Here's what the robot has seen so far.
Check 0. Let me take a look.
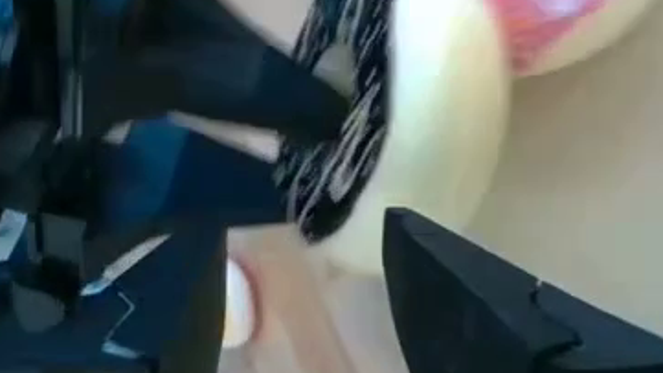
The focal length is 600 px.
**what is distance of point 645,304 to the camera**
167 millimeters

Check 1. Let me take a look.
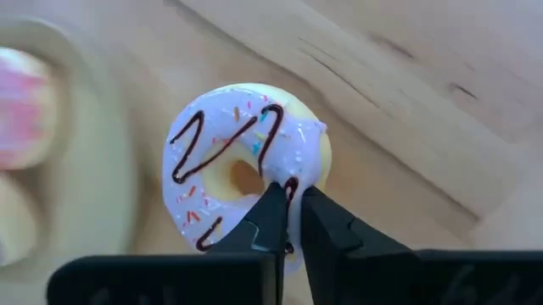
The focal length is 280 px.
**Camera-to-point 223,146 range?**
119 millimeters

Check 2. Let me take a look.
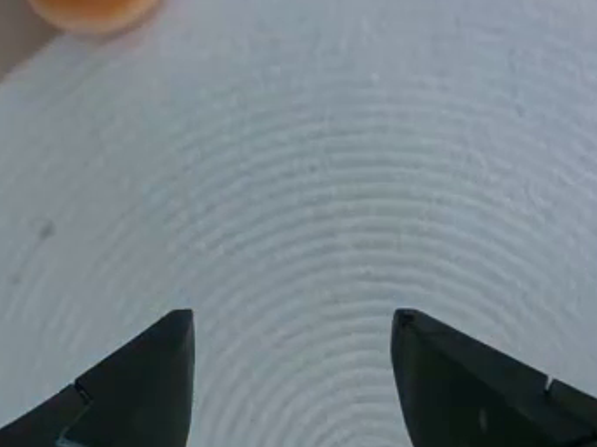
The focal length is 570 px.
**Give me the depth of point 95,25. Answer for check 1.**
195 millimeters

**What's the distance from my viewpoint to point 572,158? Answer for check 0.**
182 millimeters

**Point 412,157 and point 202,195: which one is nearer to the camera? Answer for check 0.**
point 412,157

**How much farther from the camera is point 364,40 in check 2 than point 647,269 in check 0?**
29 millimeters

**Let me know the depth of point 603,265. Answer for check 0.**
176 millimeters

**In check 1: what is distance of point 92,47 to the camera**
197 millimeters

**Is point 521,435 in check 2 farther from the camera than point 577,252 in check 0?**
no

